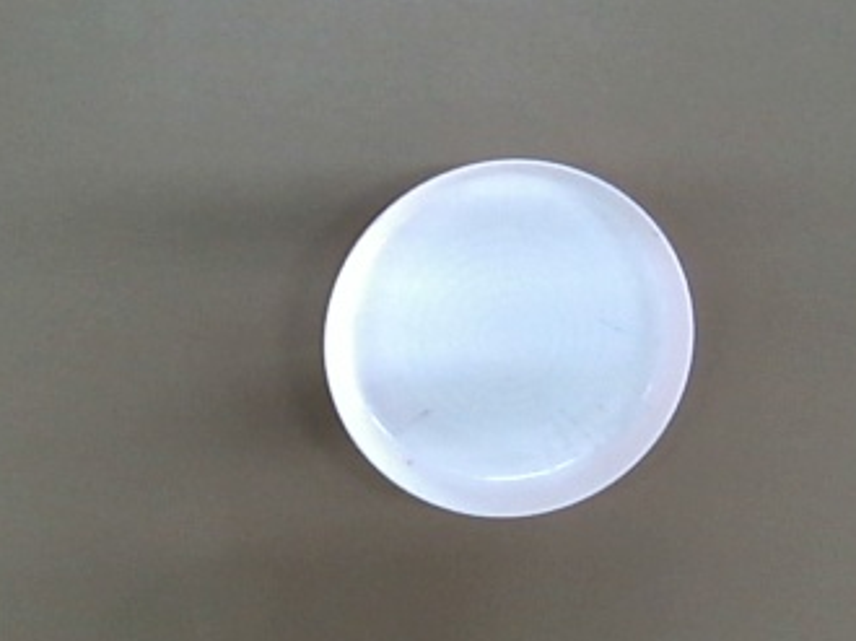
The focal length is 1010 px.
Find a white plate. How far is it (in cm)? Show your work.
Position in the image: (512, 315)
Edge pixels: (325, 338), (691, 338)
Apparent span = 691 - 325 = 366 px
True span ≈ 18.4 cm
Distance = focal length · true span / apparent span = 1010 · 18.4 / 366 = 50.8 cm
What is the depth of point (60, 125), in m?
0.476
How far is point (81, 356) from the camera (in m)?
0.506
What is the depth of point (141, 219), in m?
0.491
